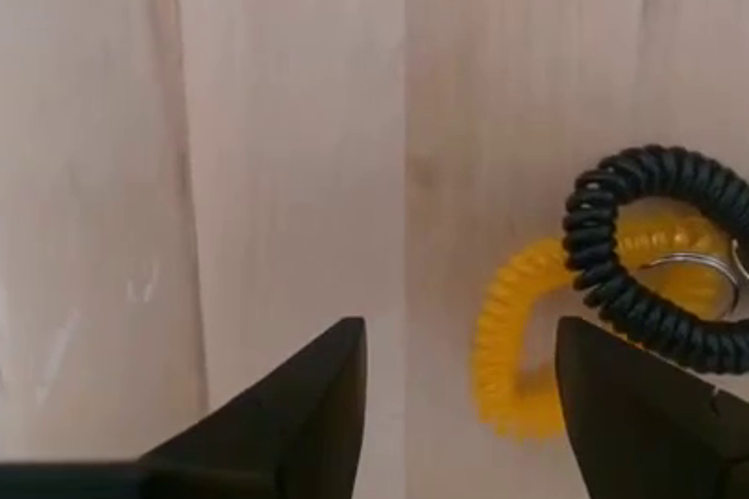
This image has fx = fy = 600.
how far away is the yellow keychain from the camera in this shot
12.1 centimeters
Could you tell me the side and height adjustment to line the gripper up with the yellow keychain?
right by 4.2 centimeters / up by 1.5 centimeters
